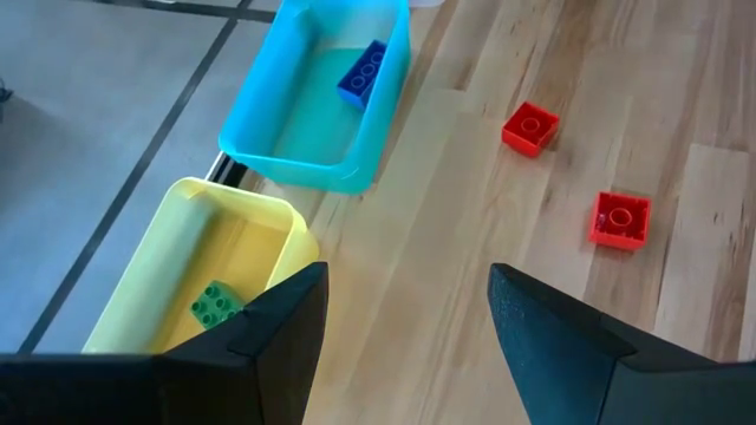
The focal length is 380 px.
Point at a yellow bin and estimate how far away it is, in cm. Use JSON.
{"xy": [227, 235], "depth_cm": 35.7}
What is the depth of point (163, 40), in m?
2.046
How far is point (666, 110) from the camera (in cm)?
29.7
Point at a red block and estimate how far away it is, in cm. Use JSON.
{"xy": [528, 130], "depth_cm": 29.8}
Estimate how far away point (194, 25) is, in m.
2.026
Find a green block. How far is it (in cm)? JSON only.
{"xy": [216, 306], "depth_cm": 31.0}
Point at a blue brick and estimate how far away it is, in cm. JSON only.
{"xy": [356, 84], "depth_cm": 35.7}
